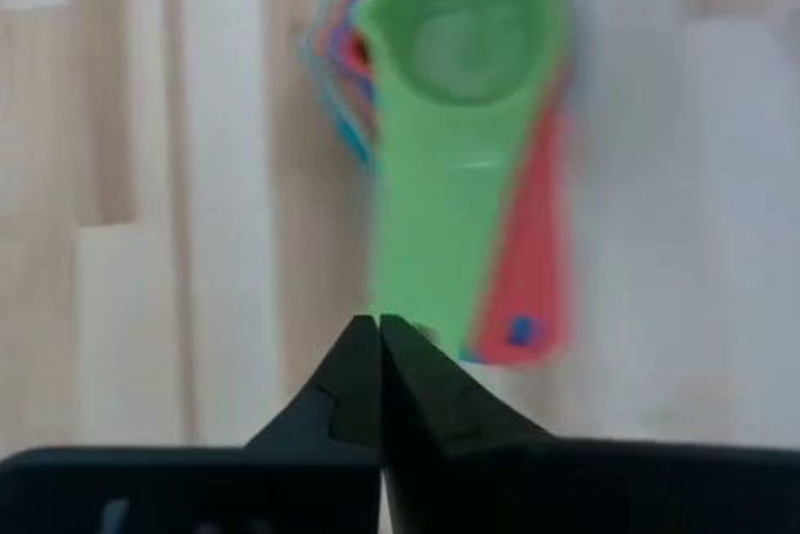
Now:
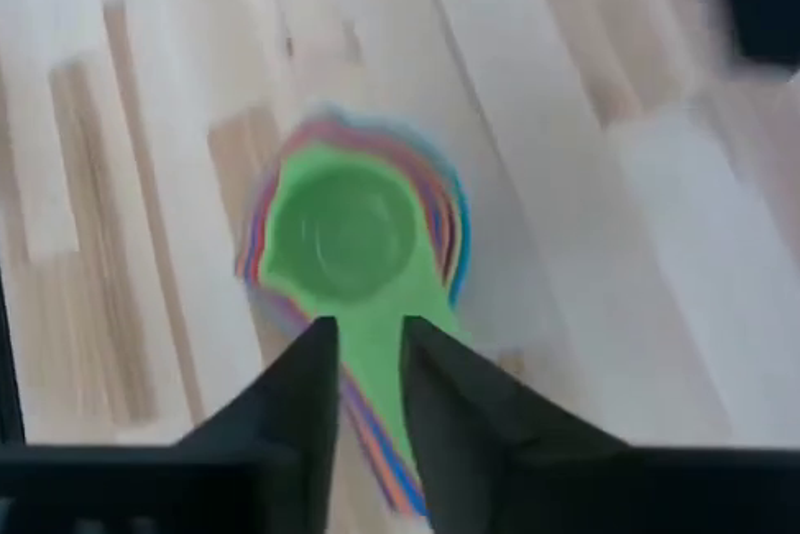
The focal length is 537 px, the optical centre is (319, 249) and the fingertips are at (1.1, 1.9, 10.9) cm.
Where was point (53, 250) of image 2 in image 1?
[31, 2]
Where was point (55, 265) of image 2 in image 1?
[32, 17]
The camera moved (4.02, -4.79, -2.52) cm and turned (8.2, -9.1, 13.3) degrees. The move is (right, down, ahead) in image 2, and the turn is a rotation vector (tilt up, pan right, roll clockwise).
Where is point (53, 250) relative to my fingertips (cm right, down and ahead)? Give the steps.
Match in image 1: (31, 2)
Lens distortion: small
With the camera's turn undone = (31, 2) rotated by (-8.2, 9.1, -13.3) degrees = (108, 157)
Parallax in y = 157 - 250 = -93 px
Pixels from centre = 157 - 249 = -92 px
Depth = (focal length · move down - pixels from centre · move ahead) / parallax = (537 · (-4.79) - (-92) · (-2.52)) / (-93) = (-2572.23 - 231.84) / (-93) = -2804.07 / (-93) = 30.2 cm
Right of the camera ≈ -15.2 cm
Down from the camera ≈ 0.1 cm
From the fingertips = (right, down, depth) - fingertips = (-15.2, 0.1, 30.2) - (1.1, 1.9, 10.9) = (-16.3, -1.8, 19.3) cm
Is that point where the fingertips would close? no
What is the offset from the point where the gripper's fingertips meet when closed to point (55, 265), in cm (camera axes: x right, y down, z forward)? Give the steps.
Match in image 1: (32, 17)
Lens distortion: small
With the camera's turn undone = (32, 17) rotated by (-8.2, 9.1, -13.3) degrees = (111, 170)
Parallax in y = 170 - 265 = -95 px
Pixels from centre = 170 - 249 = -79 px
Depth = (focal length · move down - pixels from centre · move ahead) / parallax = (537 · (-4.79) - (-79) · (-2.52)) / (-95) = (-2572.23 - 199.08) / (-95) = -2771.31 / (-95) = 29.2 cm
Right of the camera = (x - centre x) · depth / focal length = (55 - 319) · 29.2 / 537 = -14.4 cm
Down from the camera = (y - centre y) · depth / focal length = (265 - 249) · 29.2 / 537 = 0.9 cm
From the fingertips = (right, down, depth) - fingertips = (-14.4, 0.9, 29.2) - (1.1, 1.9, 10.9) = (-15.5, -1.0, 18.3) cm
Is that point where the fingertips would close? no
